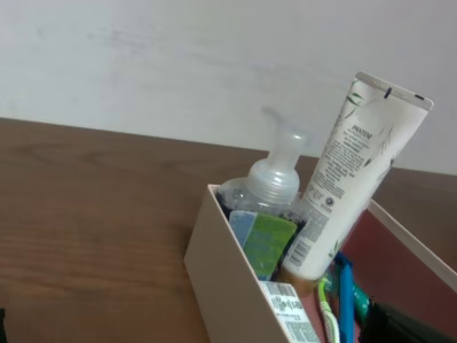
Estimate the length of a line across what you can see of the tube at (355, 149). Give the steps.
True size: about 17.7 cm
Edge pixels: (283, 261), (397, 86)
Size in pixels = sqrt((397 - 283)^2 + (261 - 86)^2) = 209 px
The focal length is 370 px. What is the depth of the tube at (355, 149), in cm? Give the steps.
Depth = focal length * true size / size in pixels = 370 * 17.7 / 209 = 31.3 cm
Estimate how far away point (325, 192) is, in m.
0.32
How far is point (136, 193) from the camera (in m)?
0.47
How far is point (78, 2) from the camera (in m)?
0.50
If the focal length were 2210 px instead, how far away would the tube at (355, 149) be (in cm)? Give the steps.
Depth = focal length * true size / size in pixels = 2210 * 17.7 / 209 = 187.2 cm
